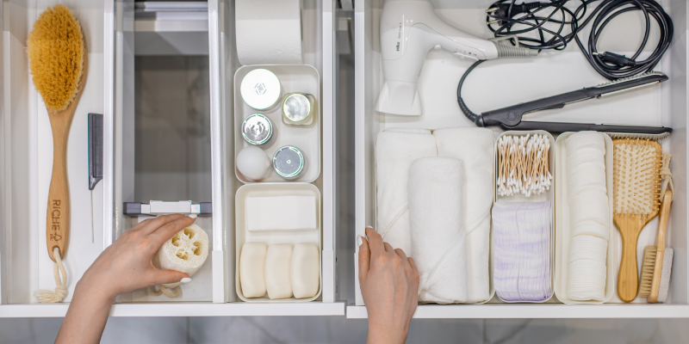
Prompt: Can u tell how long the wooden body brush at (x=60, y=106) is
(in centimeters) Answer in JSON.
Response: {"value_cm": 42.1}

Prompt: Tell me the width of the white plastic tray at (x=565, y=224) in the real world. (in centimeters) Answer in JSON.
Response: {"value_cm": 7.7}

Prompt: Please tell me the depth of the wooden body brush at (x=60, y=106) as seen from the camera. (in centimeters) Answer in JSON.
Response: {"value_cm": 62.4}

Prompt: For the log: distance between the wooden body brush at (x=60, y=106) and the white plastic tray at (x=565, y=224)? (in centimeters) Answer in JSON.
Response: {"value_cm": 73.8}

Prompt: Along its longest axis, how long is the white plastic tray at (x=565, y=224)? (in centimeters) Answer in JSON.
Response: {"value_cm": 23.9}

